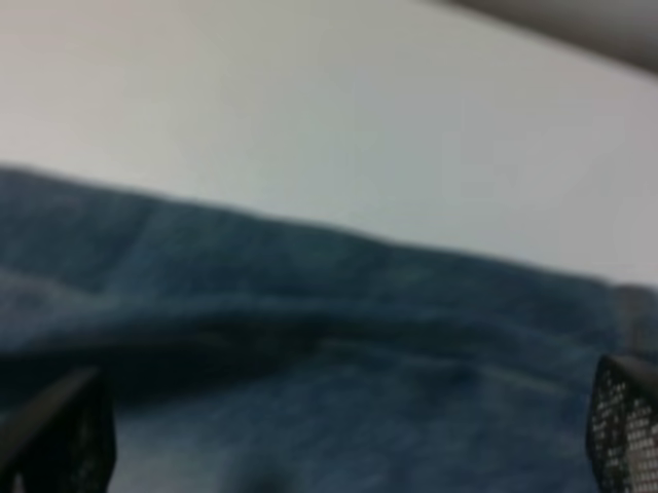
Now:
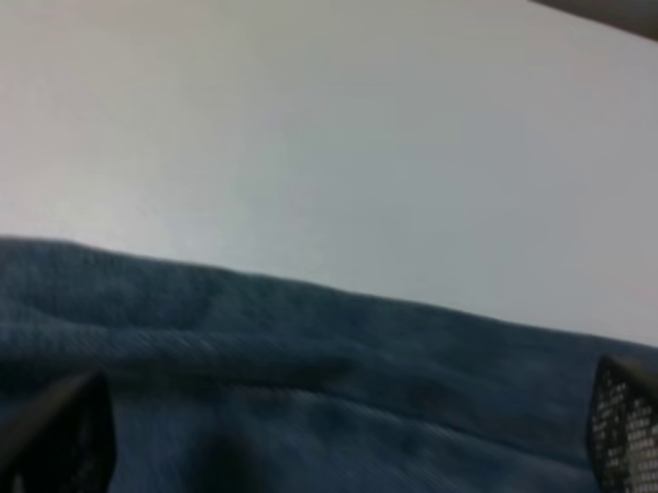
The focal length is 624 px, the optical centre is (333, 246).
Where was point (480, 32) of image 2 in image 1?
[368, 20]
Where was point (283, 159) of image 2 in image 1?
[200, 114]
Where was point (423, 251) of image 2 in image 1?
[309, 189]
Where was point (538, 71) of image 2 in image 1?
[412, 53]
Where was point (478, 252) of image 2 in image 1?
[353, 191]
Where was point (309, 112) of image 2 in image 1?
[225, 77]
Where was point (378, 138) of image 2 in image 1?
[280, 100]
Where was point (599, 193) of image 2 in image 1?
[451, 149]
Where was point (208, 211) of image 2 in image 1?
[136, 152]
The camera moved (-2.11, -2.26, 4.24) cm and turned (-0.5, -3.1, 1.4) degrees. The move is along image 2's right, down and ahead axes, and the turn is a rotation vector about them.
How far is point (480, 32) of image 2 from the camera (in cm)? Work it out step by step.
Same point in image 1: (368, 20)
Lens distortion: small
Corrected for the turn = (368, 20) rotated by (0.5, 3.1, -1.4) degrees = (397, 12)
Shift in x = 397 - 480 = -83 px
Pixels from centre = 397 - 333 = 64 px
Depth = (focal length * move right - pixels from centre * move ahead) / shift = (624 * (-2.11) - 64 * 4.24) / (-83) = (-1316.64 - 271.36) / (-83) = -1588 / (-83) = 19.1 cm
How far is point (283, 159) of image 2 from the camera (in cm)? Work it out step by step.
Same point in image 1: (200, 114)
Lens distortion: small
Corrected for the turn = (200, 114) rotated by (0.5, 3.1, -1.4) degrees = (232, 113)
Shift in x = 232 - 283 = -51 px
Pixels from centre = 232 - 333 = -101 px
Depth = (focal length * move right - pixels from centre * move ahead) / shift = (624 * (-2.11) - (-101) * 4.24) / (-51) = (-1316.64 - (-428.24)) / (-51) = -888.4 / (-51) = 17.4 cm
